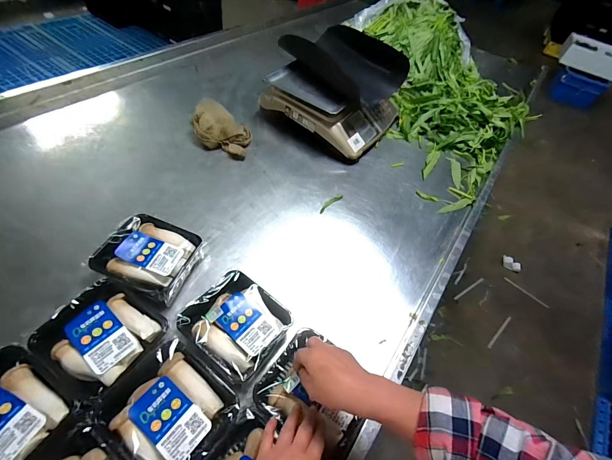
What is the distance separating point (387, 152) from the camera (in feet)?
2.914

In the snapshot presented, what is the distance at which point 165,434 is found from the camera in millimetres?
389

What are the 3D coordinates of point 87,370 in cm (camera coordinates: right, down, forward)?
(-30.1, 19.3, 41.5)

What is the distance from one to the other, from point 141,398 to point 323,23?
1557 millimetres

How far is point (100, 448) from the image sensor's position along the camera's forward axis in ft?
1.236

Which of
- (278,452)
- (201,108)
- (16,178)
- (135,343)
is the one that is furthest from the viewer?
(201,108)

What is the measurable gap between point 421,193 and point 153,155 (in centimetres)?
69.7

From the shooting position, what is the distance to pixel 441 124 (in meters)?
0.977

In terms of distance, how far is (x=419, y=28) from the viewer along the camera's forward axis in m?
1.132

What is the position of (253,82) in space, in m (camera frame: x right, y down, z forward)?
(-0.178, -0.497, 1.016)

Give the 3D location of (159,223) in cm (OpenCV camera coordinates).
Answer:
(-28.8, -1.3, 59.1)

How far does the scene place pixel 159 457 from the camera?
378 millimetres

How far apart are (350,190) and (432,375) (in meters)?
0.966

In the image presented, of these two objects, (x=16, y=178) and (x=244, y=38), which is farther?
(x=244, y=38)

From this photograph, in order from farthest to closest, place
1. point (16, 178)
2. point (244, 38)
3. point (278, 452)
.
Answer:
point (244, 38), point (16, 178), point (278, 452)

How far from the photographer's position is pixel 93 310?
0.461 m

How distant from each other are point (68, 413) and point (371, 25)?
1.411 m

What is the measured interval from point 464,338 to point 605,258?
1.187 meters

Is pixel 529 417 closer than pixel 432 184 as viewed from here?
No

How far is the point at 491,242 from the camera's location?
5.565 ft

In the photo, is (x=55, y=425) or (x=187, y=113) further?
(x=187, y=113)

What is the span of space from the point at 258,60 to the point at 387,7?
1.844ft

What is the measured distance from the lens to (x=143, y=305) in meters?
0.490
